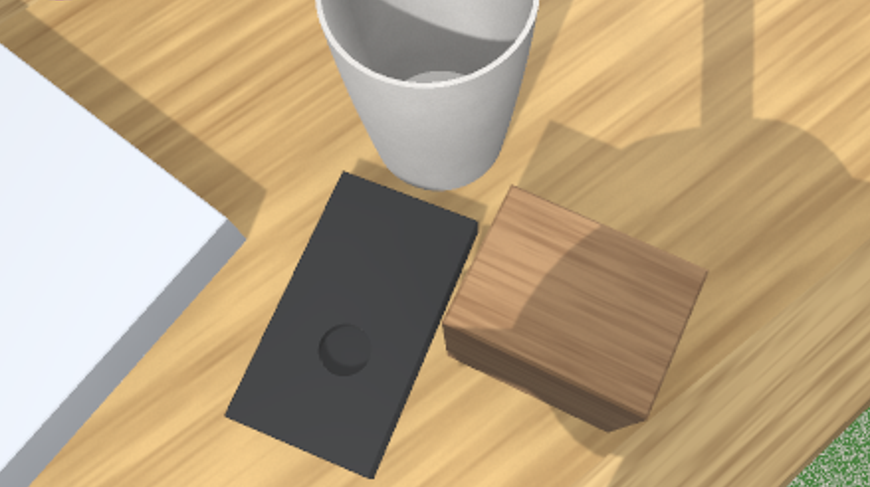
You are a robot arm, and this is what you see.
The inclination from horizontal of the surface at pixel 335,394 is 0 deg.
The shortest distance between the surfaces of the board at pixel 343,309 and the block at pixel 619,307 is 0.6 cm.
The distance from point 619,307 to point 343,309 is 8.1 cm.
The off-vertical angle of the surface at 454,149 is 5 deg.
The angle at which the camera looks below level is 71 deg.
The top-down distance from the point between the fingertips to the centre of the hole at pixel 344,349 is 5.5 cm.
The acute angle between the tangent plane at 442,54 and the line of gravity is 6 deg.
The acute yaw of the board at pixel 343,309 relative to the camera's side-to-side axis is 67 deg.
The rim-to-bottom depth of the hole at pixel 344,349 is 0.4 cm.
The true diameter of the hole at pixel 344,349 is 1.5 cm.
